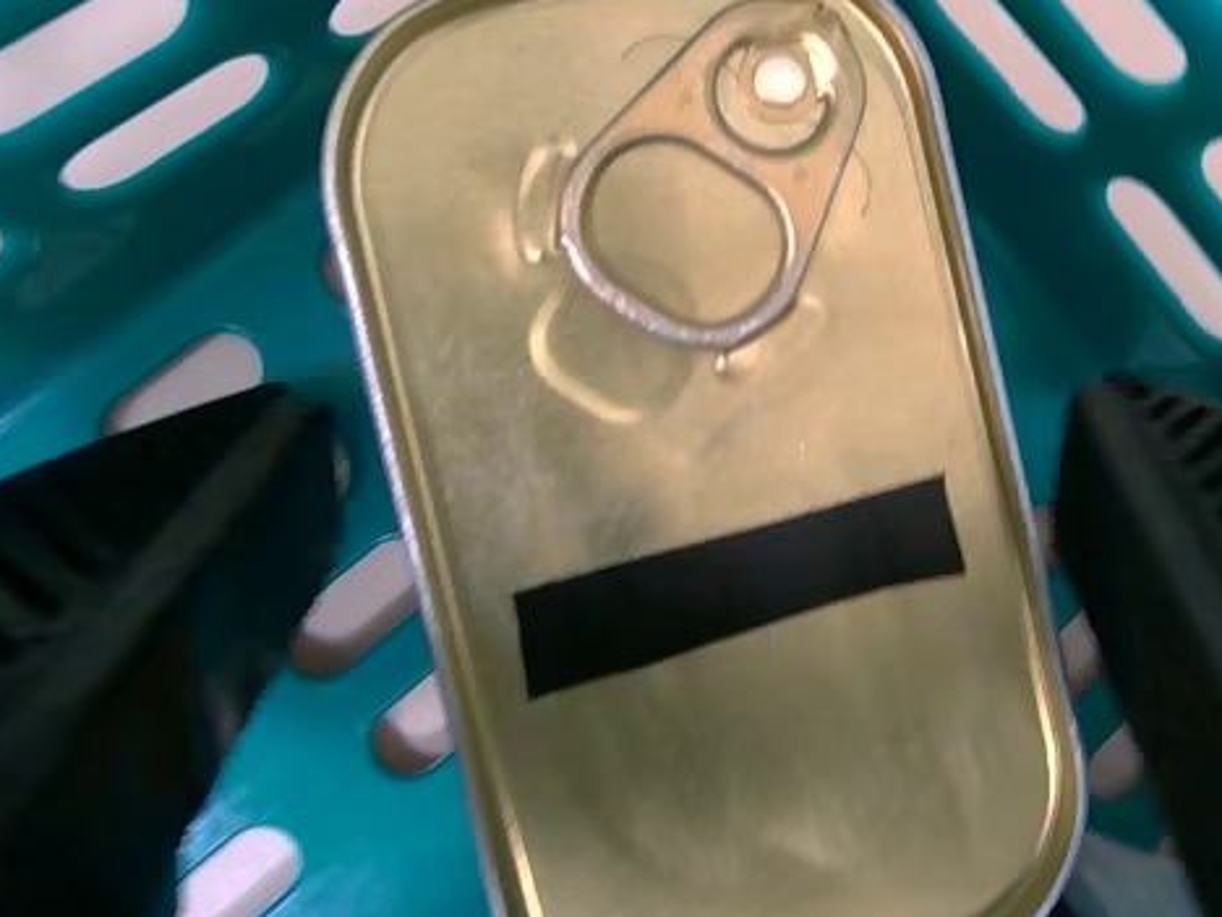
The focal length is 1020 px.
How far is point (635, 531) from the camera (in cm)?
9.5
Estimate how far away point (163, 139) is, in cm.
10.7
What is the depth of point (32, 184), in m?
0.098
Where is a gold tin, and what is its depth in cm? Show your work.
Location: (714, 751)
Edges: (409, 542), (1006, 409)
Apparent span = √((1006 − 409)² + (542 − 409)²) = 612 px
True span ≈ 5.8 cm
Distance from the camera = focal length × true span / apparent span = 1020 × 5.8 / 612 = 9.7 cm
